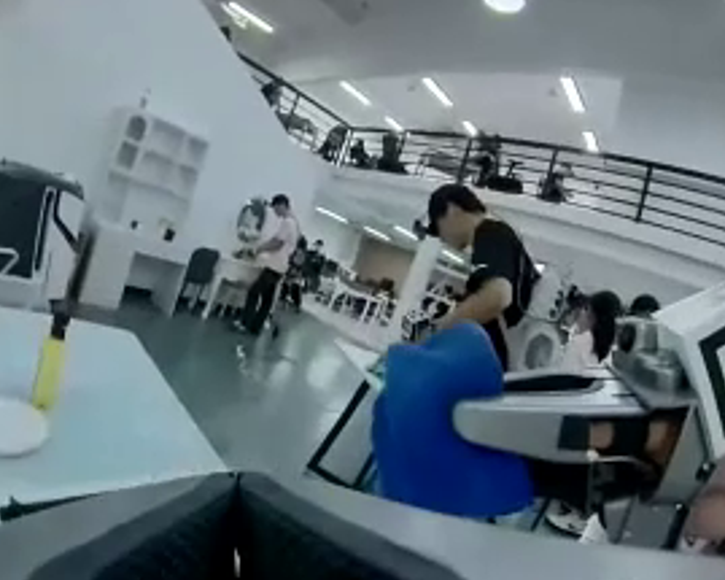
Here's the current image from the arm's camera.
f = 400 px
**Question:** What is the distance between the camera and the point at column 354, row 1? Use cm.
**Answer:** Around 609.7 cm.

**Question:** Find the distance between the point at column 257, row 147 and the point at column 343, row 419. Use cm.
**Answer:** approx 349.9 cm

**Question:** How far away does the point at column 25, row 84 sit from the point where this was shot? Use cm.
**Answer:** It's about 239.2 cm away.

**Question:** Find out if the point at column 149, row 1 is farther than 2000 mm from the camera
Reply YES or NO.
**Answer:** YES.

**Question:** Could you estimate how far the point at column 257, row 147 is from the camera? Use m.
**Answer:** Close to 4.476 m.

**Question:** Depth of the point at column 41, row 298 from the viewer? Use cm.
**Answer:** I'd estimate 171.1 cm.

